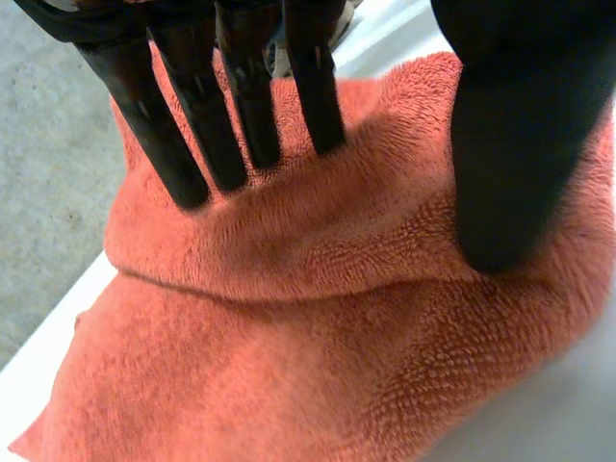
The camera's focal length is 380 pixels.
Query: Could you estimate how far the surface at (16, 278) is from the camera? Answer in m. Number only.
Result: 0.594
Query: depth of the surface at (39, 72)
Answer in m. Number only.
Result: 0.668
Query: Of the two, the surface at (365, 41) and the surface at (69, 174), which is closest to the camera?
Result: surface at (365, 41)
